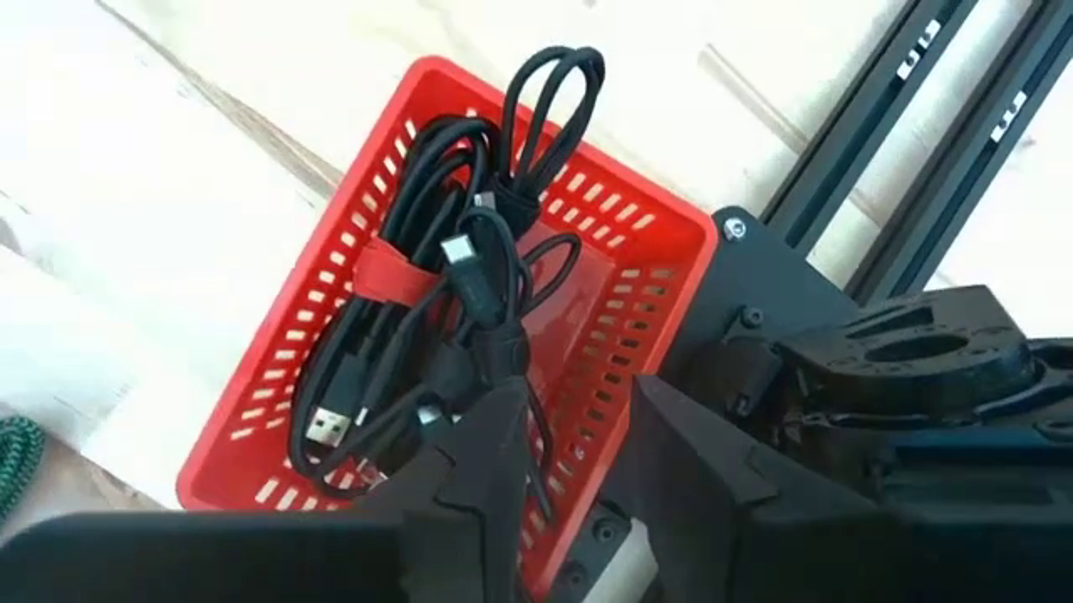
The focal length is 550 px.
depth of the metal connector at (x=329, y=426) It's 0.178 m away.
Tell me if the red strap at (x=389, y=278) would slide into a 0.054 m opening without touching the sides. Yes.
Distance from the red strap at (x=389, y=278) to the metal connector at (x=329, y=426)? Around 0.053 m, point to point.
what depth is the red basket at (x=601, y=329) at Roughly 0.218 m from the viewpoint.
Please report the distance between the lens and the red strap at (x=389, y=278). Maybe 0.172 m.
